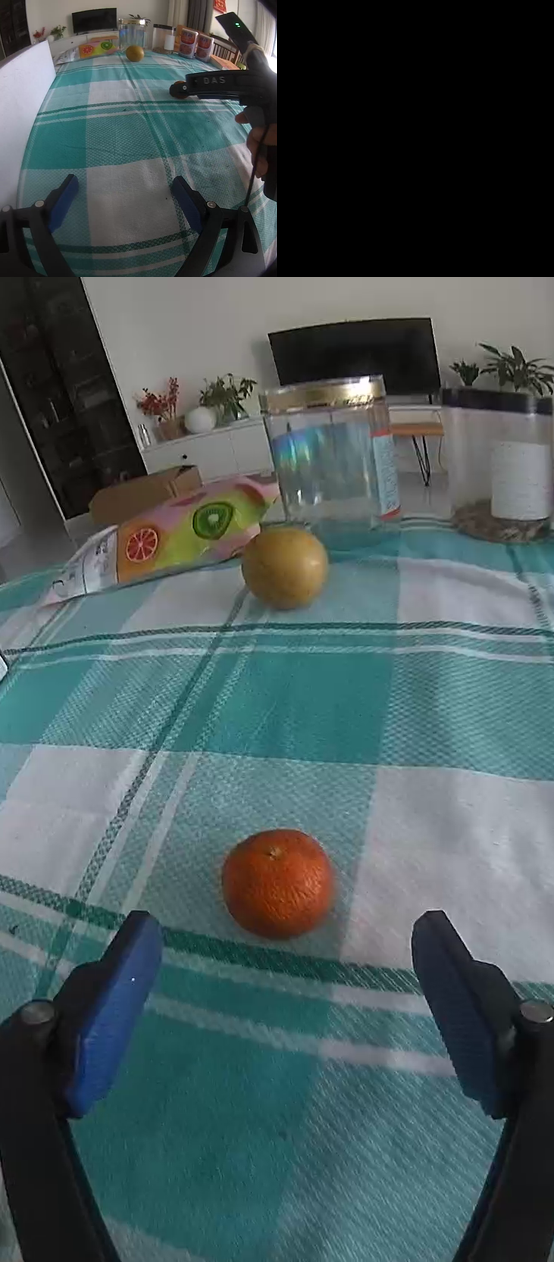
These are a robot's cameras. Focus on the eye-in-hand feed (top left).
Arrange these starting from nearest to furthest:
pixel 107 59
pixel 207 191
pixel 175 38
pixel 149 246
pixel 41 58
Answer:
pixel 149 246, pixel 207 191, pixel 41 58, pixel 107 59, pixel 175 38

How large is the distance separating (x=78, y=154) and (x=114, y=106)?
0.087 meters

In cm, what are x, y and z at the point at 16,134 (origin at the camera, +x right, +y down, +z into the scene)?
(-13.9, -0.6, 10.3)

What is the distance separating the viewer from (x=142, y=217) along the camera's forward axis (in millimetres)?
95

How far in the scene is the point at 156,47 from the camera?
0.395m

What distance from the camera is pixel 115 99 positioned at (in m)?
0.190

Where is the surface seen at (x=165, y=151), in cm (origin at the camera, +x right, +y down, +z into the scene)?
(2.9, 1.4, 13.8)

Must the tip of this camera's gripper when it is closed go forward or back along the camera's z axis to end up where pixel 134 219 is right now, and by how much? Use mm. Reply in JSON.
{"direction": "back", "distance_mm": 36}

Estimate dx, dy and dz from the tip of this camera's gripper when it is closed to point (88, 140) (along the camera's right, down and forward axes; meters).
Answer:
(-0.041, -0.036, 0.009)

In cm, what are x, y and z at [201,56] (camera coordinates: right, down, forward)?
(26.7, -33.5, 41.7)

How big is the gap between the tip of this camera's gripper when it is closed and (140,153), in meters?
0.028

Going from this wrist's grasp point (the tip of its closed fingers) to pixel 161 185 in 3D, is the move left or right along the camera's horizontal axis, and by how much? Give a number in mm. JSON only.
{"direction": "right", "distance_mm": 36}

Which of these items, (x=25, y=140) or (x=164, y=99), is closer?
(x=25, y=140)

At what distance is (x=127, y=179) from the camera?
11.5cm

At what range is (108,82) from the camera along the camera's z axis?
0.738 feet

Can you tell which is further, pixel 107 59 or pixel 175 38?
pixel 175 38

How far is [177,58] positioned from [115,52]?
0.213 meters

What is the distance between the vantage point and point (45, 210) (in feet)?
0.181

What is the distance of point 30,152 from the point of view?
118 millimetres

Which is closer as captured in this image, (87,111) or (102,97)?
(87,111)

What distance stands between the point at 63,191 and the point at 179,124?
0.153m

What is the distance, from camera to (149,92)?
0.211m

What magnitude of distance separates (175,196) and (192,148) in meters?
0.064

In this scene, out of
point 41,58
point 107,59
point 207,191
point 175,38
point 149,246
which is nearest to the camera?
point 149,246

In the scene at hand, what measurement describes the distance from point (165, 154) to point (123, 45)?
1.304 ft

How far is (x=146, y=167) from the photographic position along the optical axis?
125 millimetres
